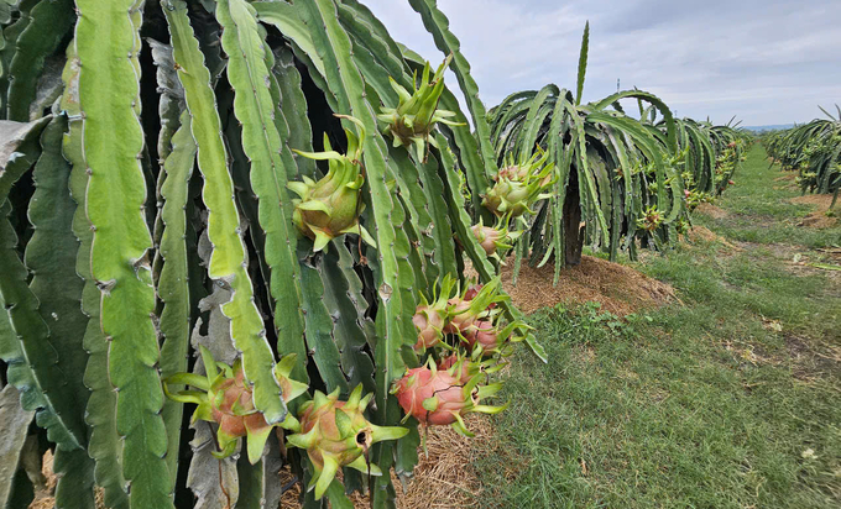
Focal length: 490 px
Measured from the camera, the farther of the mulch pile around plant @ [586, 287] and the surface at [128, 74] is the mulch pile around plant @ [586, 287].
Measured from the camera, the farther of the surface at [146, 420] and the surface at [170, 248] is the surface at [170, 248].
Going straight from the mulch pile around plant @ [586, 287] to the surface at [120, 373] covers 280.9 cm.
